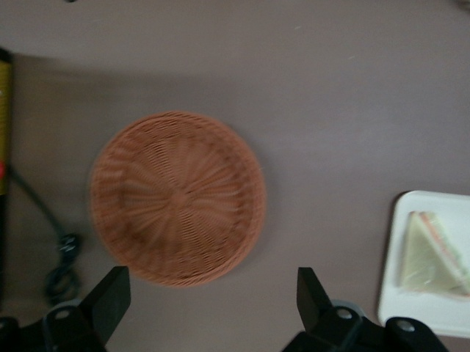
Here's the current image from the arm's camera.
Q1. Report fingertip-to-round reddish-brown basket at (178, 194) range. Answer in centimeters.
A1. About 36.4cm.

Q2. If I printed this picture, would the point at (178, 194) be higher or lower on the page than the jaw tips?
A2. Higher.

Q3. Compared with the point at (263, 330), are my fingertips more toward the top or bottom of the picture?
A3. Top.

